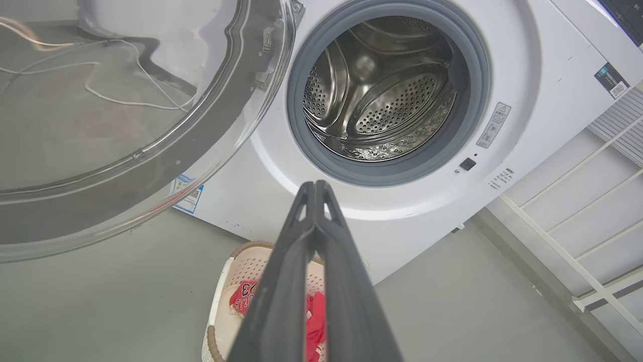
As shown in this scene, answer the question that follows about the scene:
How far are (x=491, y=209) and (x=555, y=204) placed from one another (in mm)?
349

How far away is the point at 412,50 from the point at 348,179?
0.461 meters

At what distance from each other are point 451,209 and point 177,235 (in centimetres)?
62.9

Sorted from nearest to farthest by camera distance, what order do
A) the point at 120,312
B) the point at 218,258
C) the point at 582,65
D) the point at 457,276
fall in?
1. the point at 582,65
2. the point at 120,312
3. the point at 218,258
4. the point at 457,276

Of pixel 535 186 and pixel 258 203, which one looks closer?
pixel 258 203

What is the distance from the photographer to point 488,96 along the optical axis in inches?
16.03

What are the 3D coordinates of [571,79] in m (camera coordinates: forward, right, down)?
(0.361, 0.392, -0.147)

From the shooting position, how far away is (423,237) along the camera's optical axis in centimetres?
57.4

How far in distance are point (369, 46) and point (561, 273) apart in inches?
72.63

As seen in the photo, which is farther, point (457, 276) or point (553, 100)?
point (457, 276)

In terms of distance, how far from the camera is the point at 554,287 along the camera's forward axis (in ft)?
4.708

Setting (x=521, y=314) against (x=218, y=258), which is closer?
(x=218, y=258)

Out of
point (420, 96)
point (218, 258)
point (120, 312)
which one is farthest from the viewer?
point (420, 96)

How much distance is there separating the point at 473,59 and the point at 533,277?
1744mm

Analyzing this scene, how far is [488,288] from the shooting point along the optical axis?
3.682ft

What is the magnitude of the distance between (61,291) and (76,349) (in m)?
0.106

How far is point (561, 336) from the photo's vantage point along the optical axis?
3.742ft

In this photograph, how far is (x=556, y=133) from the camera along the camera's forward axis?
0.409 metres

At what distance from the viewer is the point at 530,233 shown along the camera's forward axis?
62.28 inches

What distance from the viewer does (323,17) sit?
0.369m

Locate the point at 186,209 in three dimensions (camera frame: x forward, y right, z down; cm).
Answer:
(59.5, -32.1, 8.8)

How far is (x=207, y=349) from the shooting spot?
1.139 ft

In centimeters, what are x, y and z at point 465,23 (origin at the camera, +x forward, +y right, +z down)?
(34.9, 21.3, -21.9)
